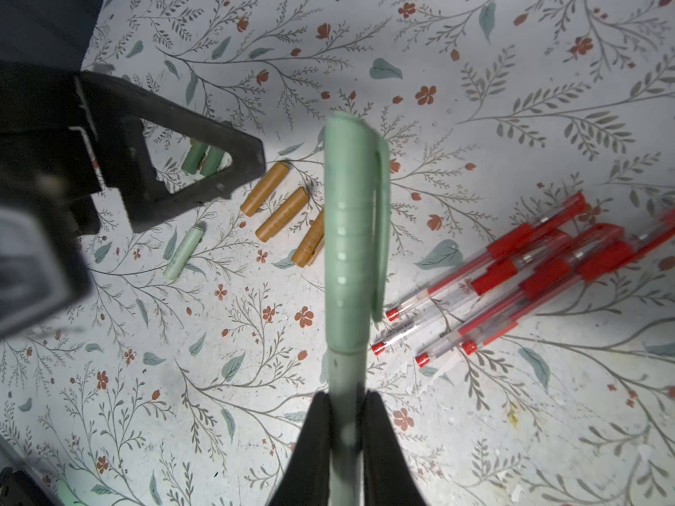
Query: Depth of the spot at pixel (207, 20) minus depth of the spot at pixel (527, 413)?
1. 76 centimeters
2. 7 centimeters
3. 16 centimeters
4. 35 centimeters
Result: 3.
Query: How far is the floral-papered desk at (550, 415) from where the picture was taken?
1. 37 centimeters
2. 17 centimeters
Result: 2.
Query: What's the 3D distance the spot at pixel (646, 216) to the floral-papered desk at (550, 415)?
1. 6 centimeters
2. 13 centimeters
3. 4 centimeters
4. 9 centimeters
Result: 2.
Query: The spot at pixel (158, 69) and the spot at pixel (661, 29): distance?
1. 48 centimeters
2. 97 centimeters
Result: 1.
Query: For the spot at pixel (661, 29) and the spot at pixel (123, 349), whose distance to the camera is larger?
1. the spot at pixel (123, 349)
2. the spot at pixel (661, 29)
Result: 1.
